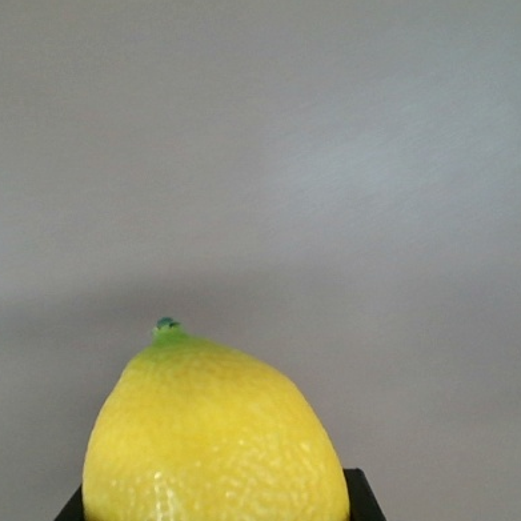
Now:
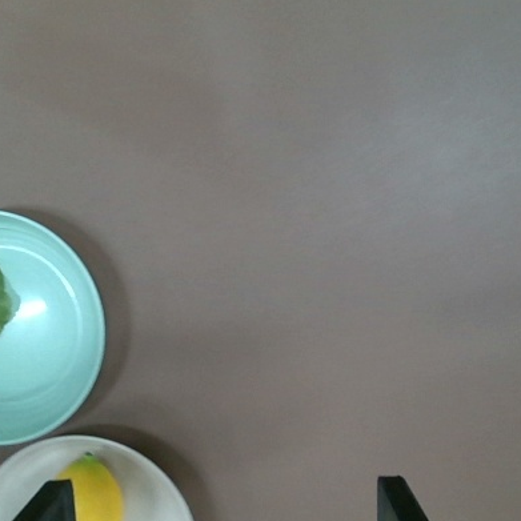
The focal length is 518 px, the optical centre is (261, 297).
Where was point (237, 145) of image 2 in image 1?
out of view
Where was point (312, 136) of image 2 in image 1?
out of view
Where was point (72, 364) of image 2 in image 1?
out of view
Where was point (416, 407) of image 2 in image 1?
[70, 485]
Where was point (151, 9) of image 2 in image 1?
out of view
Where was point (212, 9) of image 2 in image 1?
out of view
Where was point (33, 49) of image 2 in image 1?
out of view
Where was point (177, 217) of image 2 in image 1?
out of view
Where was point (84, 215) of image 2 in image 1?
out of view
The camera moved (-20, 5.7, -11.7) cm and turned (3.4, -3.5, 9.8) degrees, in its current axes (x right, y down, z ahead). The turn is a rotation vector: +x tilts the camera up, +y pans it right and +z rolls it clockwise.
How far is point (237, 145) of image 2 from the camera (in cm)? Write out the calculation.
Match in image 1: out of view, so can't triangulate
Estimated depth ≈ 41.5 cm
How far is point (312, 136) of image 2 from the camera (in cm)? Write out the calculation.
Match in image 1: out of view, so can't triangulate
Estimated depth ≈ 41.0 cm
